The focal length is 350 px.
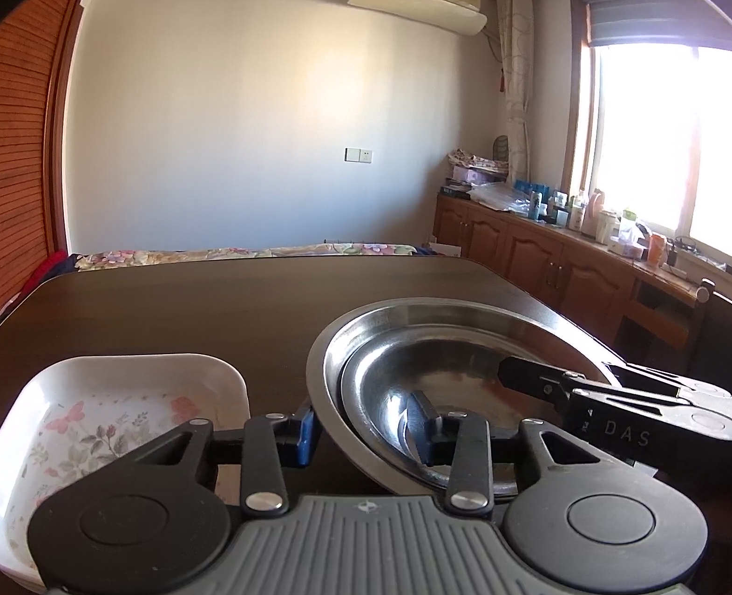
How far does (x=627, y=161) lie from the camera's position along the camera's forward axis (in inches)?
52.86

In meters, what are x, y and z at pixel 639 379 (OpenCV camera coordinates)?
(0.165, 0.046, 0.155)

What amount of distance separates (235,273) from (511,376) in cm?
33.5

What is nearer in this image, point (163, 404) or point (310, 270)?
point (163, 404)

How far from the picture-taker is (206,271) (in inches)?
15.66

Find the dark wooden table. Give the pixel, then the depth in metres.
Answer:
(179,313), 0.298 metres

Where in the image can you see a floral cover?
(245, 253)

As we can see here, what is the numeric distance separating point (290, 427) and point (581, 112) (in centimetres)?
212.8

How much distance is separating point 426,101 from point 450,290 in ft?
6.768

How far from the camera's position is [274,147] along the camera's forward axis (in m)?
1.872

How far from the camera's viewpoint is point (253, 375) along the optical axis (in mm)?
229

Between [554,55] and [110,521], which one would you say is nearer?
[110,521]

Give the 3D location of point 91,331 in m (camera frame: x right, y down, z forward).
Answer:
(-0.256, 0.027, 0.246)

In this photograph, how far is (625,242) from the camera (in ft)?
3.560

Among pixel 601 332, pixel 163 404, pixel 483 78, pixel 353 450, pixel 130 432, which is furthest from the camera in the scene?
pixel 483 78

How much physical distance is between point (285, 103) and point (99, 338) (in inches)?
77.35

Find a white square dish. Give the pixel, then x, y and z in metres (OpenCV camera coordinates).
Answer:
(110,416), at (-0.148, 0.065, 0.150)

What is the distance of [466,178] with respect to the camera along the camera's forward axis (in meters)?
2.008

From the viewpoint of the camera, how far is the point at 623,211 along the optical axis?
48.42 inches

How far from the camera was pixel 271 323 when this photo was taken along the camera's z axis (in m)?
0.298
